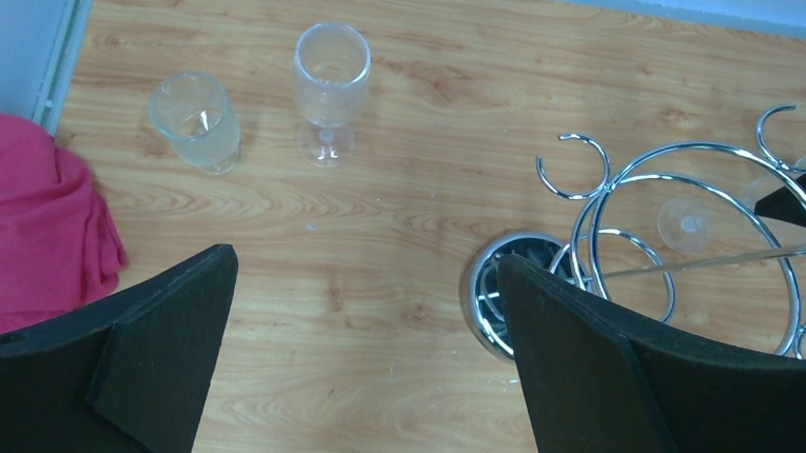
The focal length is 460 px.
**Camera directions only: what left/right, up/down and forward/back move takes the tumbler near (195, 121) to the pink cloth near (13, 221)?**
left by 139 millimeters / down by 103 millimeters / back by 71 millimeters

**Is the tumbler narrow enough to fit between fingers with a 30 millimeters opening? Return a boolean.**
false

